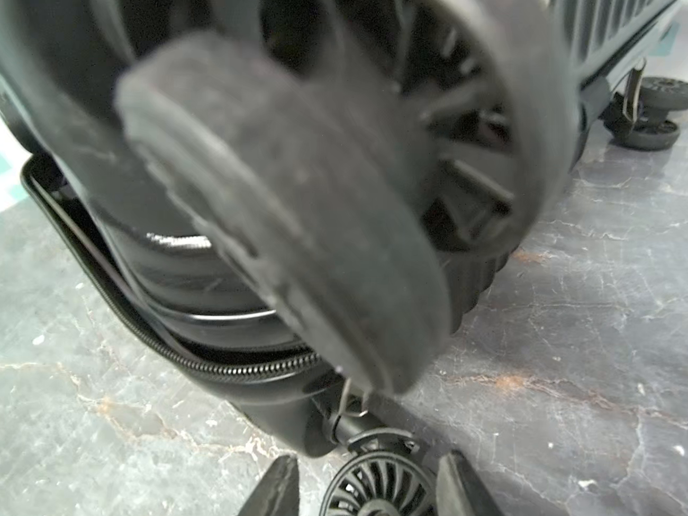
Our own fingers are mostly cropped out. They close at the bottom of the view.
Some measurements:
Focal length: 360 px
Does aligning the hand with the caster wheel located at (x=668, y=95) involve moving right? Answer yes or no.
yes
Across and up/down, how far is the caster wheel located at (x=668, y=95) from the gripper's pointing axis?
26 cm right, 9 cm up
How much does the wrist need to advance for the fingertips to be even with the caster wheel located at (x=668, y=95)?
29 cm
